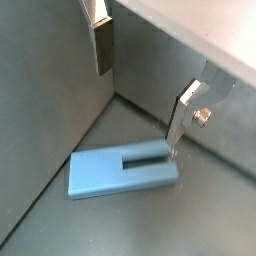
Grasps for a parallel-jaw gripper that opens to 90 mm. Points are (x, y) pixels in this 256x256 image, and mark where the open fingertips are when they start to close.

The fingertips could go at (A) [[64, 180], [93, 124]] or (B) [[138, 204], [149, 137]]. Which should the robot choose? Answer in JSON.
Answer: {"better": "B", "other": "slips"}

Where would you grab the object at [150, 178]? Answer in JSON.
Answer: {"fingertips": [[120, 143], [126, 203]]}

